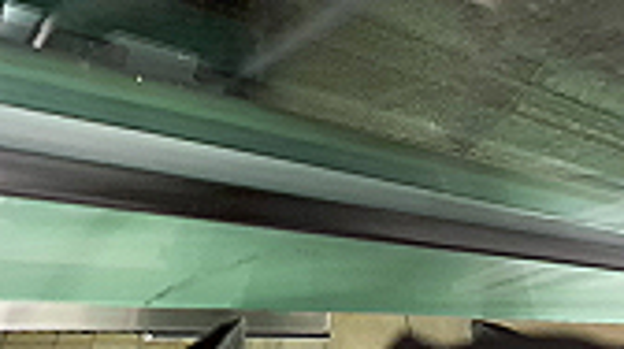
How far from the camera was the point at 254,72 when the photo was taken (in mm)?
146

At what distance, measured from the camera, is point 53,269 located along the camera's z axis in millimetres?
160

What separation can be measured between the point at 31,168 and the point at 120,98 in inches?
1.99

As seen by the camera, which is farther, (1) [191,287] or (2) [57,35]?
(1) [191,287]

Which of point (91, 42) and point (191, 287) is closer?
point (91, 42)

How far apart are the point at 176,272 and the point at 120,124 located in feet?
0.25

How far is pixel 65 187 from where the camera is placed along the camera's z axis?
0.15 meters

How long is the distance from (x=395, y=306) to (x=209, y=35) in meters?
0.15

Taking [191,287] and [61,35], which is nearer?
[61,35]

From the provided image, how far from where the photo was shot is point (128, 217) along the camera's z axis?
0.509ft

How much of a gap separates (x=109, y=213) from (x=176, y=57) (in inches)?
3.05

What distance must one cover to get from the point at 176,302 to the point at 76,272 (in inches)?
1.96

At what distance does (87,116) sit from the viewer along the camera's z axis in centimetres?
14.6

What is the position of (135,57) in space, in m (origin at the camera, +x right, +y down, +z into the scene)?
(-0.070, -0.047, 0.134)

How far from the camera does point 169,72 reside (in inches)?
5.53

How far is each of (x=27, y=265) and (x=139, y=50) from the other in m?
0.12

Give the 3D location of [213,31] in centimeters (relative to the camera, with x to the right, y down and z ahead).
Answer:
(-3.7, -5.5, 12.9)

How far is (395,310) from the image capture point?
165mm

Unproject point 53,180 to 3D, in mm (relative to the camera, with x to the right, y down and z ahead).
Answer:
(-114, 3, 148)

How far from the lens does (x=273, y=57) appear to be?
0.14 m

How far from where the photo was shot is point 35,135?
147 mm
